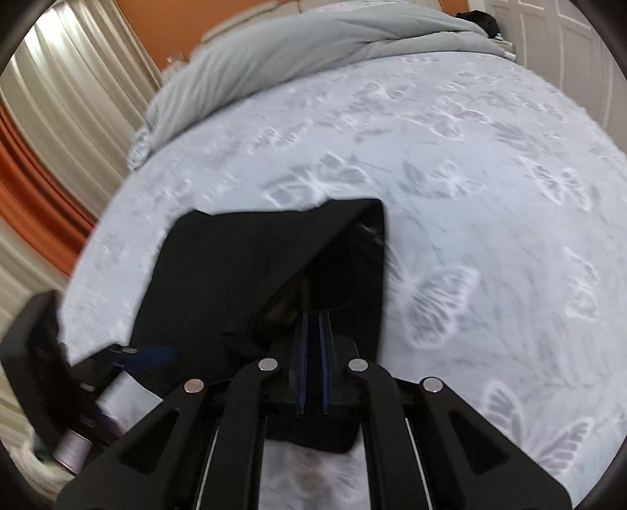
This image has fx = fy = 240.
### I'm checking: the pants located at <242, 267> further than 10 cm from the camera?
yes

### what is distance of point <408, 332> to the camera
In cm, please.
17.5 cm

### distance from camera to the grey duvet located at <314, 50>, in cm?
59.4 cm

